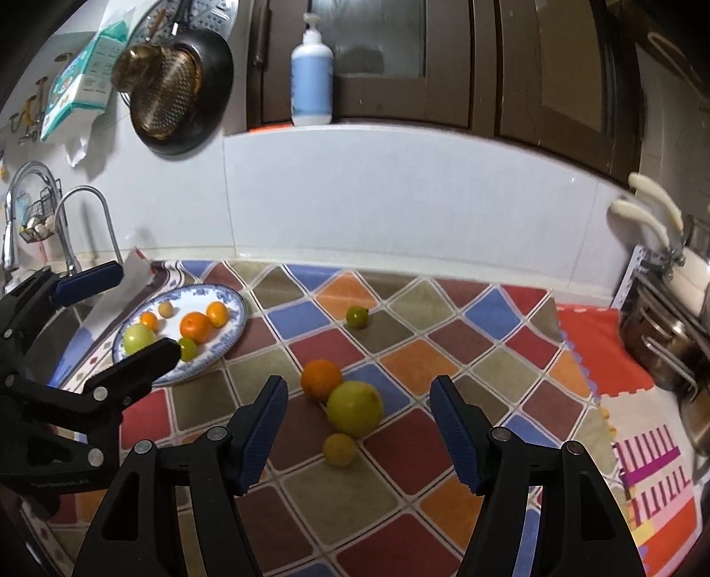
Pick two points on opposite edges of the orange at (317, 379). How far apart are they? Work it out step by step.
True size ≈ 3.9 cm
Endpoints: (306, 394), (332, 362)
Apparent size = √((332 − 306)² + (394 − 362)²) = 41 px
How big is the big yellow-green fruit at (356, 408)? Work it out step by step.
True size ≈ 4.7 cm
Endpoints: (328, 397), (381, 419)
Apparent size = √((381 − 328)² + (419 − 397)²) = 57 px
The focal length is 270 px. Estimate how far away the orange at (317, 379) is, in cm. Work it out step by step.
Depth = focal length × true size ÷ apparent size = 270 × 3.9 ÷ 41 = 25.7 cm
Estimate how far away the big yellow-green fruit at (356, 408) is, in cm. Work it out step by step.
Depth = focal length × true size ÷ apparent size = 270 × 4.7 ÷ 57 = 22.3 cm
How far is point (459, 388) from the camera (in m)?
0.269
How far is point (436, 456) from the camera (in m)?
0.206
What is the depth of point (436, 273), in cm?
39.2
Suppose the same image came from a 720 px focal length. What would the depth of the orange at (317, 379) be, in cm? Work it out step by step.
Depth = focal length × true size ÷ apparent size = 720 × 3.9 ÷ 41 = 68.5 cm
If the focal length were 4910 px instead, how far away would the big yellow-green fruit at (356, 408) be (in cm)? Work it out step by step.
Depth = focal length × true size ÷ apparent size = 4910 × 4.7 ÷ 57 = 404.9 cm
